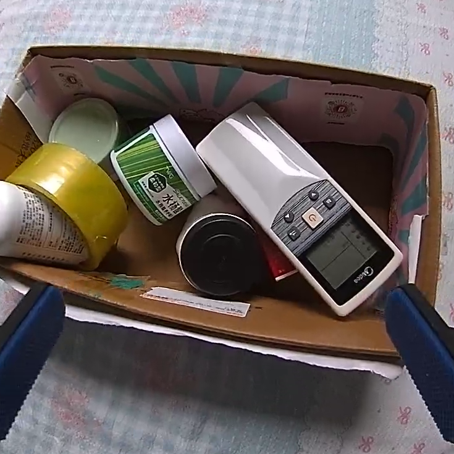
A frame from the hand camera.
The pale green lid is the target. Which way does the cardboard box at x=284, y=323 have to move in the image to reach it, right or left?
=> Left
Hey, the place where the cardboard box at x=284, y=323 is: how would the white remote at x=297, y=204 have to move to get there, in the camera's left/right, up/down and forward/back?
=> 0.012 meters left / 0.067 meters down / 0.031 meters back
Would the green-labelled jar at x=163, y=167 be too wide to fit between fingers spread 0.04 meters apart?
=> Yes
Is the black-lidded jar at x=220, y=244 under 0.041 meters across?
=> No
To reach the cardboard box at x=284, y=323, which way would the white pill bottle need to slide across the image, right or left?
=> Right
